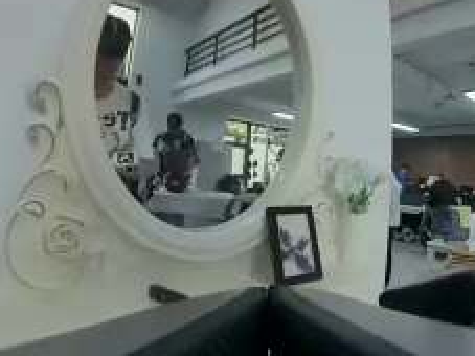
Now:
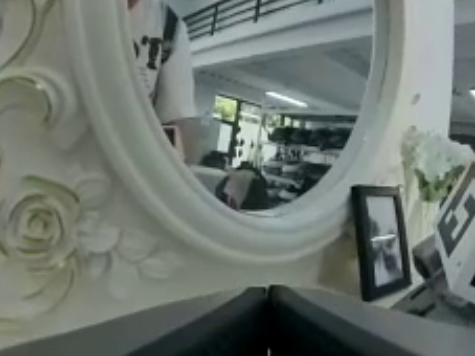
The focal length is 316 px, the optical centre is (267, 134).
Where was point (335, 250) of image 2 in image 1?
[262, 251]
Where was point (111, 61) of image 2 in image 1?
[92, 153]
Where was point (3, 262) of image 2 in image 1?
[47, 259]
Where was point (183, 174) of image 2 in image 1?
[138, 209]
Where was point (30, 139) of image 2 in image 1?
[57, 197]
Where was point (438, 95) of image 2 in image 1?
[367, 124]
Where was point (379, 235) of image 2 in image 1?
[290, 242]
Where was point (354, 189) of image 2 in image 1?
[268, 210]
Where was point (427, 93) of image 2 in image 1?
[350, 126]
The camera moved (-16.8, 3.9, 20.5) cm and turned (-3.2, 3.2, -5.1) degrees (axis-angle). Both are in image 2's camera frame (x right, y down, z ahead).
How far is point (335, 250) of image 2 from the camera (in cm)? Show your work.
Match in image 1: (262, 251)
Lens distortion: too large to triangulate
Depth by eye ≈ 44.9 cm
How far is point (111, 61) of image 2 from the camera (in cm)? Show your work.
Match in image 1: (92, 153)
Lens distortion: too large to triangulate
Depth by eye ≈ 22.2 cm
